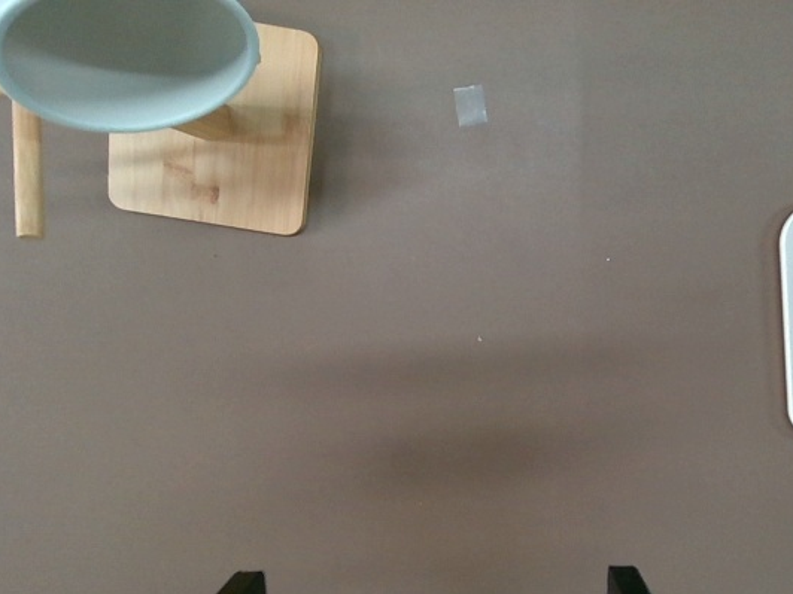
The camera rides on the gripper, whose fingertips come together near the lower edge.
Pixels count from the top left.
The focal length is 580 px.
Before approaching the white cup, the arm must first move 15.3 cm left and 18.2 cm up.
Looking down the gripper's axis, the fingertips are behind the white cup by 9.7 cm.
